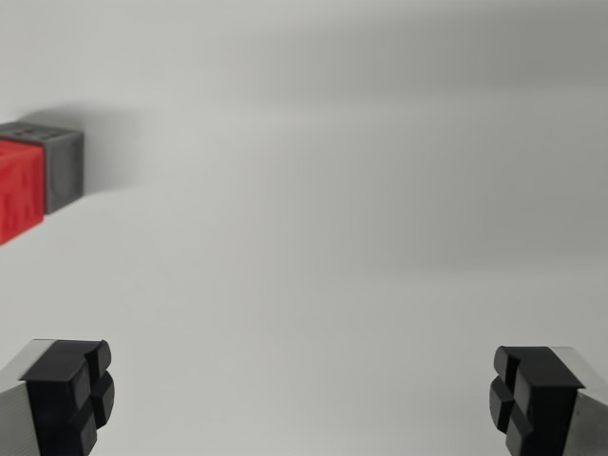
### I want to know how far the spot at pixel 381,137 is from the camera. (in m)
0.375

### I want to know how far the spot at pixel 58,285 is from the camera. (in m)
0.421

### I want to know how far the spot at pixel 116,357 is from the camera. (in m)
0.441

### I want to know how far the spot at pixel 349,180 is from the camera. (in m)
0.385

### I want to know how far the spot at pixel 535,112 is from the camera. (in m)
0.366

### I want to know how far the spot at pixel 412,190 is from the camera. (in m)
0.386

